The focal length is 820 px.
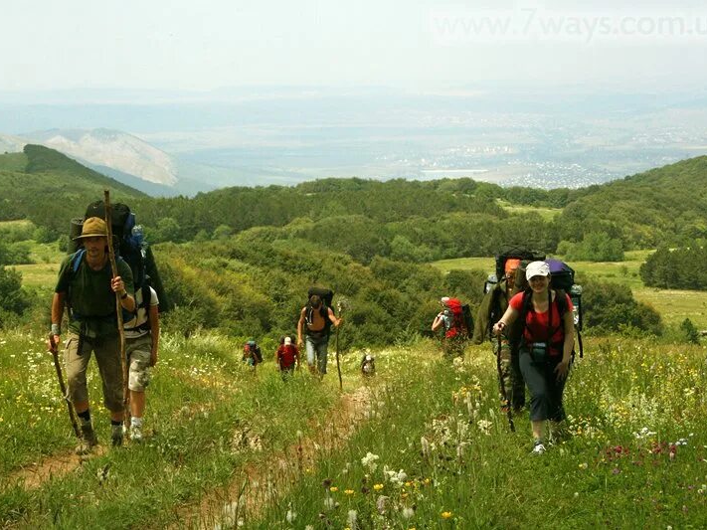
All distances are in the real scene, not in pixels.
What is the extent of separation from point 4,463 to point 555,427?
4.41 metres

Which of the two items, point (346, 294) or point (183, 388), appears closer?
point (183, 388)

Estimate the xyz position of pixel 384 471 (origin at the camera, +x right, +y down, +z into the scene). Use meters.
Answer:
(0.18, 1.24, 4.91)

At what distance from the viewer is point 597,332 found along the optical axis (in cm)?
3621

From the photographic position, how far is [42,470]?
671 centimetres

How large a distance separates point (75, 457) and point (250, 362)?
23.6 ft

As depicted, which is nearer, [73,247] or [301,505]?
[301,505]

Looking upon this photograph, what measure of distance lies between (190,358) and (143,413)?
5255 millimetres

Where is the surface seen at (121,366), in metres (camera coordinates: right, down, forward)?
(-2.00, 0.88, 7.01)

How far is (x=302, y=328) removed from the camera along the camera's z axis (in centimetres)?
1250

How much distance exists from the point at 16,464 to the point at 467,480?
3.95 metres

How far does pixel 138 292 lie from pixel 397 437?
2.69m

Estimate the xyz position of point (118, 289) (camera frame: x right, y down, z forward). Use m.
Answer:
(-1.88, 0.20, 6.52)

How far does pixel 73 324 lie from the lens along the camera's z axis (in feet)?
23.0

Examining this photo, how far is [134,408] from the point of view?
726 centimetres

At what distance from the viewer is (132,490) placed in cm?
548

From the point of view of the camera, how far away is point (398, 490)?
16.4 feet

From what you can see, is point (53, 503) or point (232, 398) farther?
point (232, 398)

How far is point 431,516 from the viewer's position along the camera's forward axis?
442 cm

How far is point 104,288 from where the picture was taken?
22.2ft

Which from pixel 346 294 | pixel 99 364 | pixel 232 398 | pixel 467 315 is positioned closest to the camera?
pixel 99 364

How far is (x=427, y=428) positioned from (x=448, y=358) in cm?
472

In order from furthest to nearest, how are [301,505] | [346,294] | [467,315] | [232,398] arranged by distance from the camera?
1. [346,294]
2. [467,315]
3. [232,398]
4. [301,505]
